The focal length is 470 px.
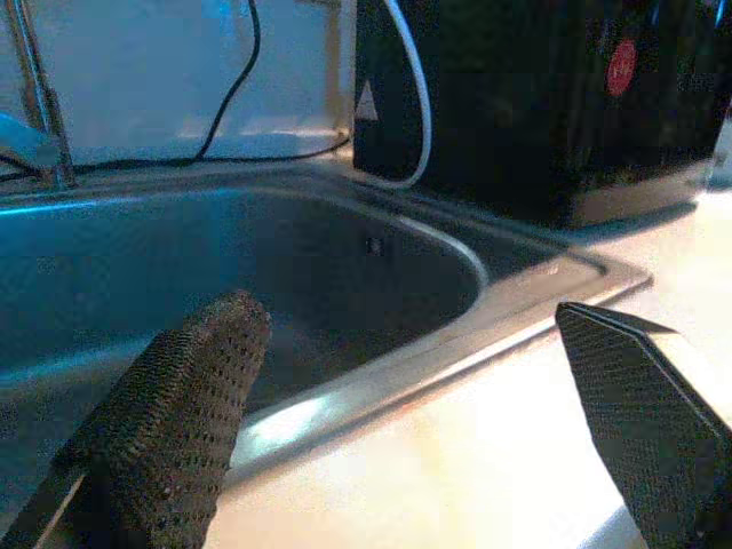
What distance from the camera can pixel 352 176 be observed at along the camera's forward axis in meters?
0.525

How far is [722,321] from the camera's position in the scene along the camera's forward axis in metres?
0.243

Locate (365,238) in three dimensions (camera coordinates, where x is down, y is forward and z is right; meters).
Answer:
(-0.034, 0.427, -0.002)

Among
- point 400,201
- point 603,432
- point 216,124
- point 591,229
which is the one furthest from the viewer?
point 216,124

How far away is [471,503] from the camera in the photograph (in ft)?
0.433

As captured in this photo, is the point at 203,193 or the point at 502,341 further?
the point at 203,193

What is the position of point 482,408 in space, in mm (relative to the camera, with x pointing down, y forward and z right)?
(49, 169, 42)

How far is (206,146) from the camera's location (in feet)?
1.796

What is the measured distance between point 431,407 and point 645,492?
100mm

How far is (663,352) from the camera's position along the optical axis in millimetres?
70

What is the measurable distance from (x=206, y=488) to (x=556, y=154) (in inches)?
13.65

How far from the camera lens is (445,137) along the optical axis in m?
0.428

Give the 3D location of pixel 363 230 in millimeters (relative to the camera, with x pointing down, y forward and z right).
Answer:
(-42, 429, -4)

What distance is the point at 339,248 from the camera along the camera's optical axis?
0.458 meters

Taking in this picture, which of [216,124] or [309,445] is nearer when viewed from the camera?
[309,445]

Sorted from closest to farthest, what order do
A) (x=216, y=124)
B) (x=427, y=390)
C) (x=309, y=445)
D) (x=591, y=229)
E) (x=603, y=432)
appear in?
(x=603, y=432) < (x=309, y=445) < (x=427, y=390) < (x=591, y=229) < (x=216, y=124)

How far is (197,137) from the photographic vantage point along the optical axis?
1.789 ft

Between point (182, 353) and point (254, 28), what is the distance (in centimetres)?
54.5

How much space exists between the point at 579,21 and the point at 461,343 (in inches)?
10.10

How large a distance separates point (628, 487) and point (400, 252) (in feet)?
1.051

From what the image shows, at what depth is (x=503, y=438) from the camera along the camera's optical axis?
156 mm

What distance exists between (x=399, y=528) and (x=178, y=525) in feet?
0.250
